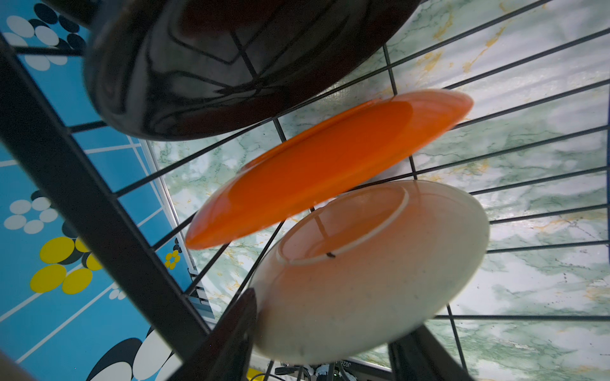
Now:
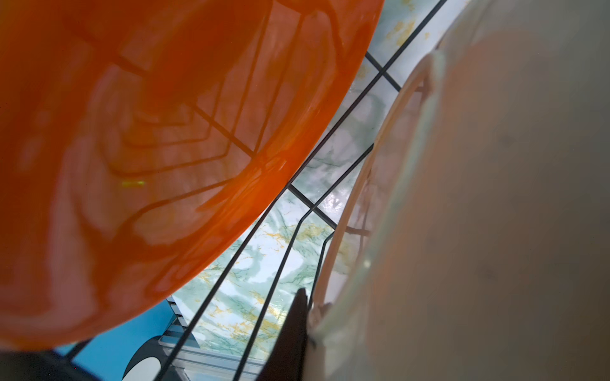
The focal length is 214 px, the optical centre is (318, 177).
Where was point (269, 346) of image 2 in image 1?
moved
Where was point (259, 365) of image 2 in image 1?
moved
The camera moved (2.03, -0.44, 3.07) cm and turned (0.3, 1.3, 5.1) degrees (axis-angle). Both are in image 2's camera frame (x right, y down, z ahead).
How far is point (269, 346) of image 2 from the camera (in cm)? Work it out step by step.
In image 1: it moved, so can't triangulate
Depth by eye: about 6.4 cm
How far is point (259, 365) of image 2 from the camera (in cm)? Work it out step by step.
In image 1: it moved, so can't triangulate
Depth by eye: about 5.8 cm
